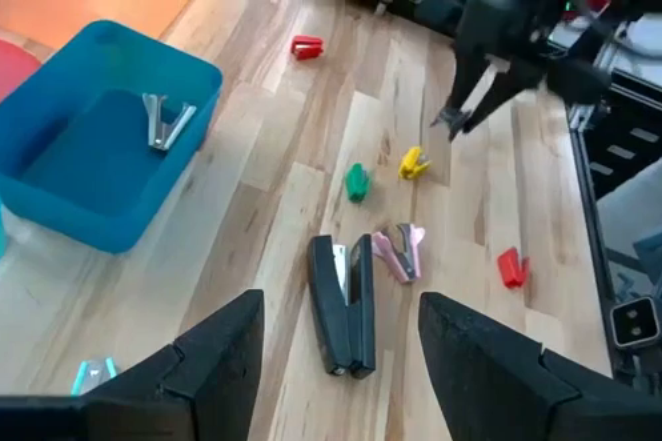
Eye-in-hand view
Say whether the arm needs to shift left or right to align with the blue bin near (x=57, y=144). Left
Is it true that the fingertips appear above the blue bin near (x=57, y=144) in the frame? No
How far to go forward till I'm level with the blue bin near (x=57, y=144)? 29.2 centimeters
